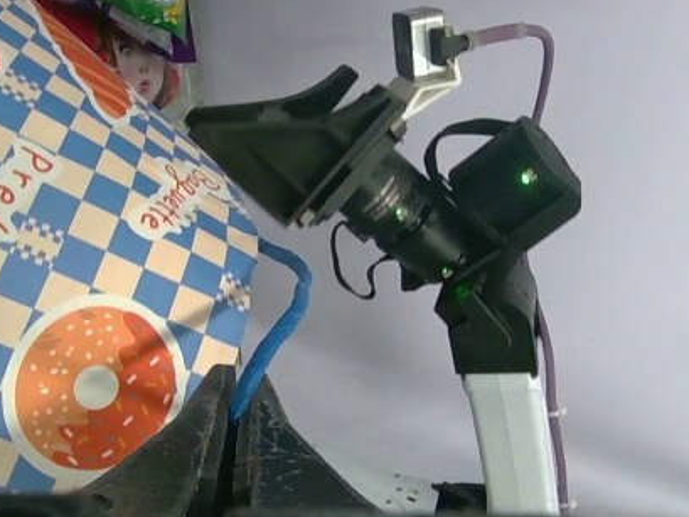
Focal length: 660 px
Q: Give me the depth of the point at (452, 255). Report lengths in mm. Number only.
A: 452
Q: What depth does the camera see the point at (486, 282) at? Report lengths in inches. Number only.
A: 18.0
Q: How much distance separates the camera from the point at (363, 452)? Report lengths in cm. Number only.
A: 96.2
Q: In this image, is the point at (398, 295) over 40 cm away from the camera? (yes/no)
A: yes
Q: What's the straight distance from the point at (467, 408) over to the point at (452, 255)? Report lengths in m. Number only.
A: 0.504
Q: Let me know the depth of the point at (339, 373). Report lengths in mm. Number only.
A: 930
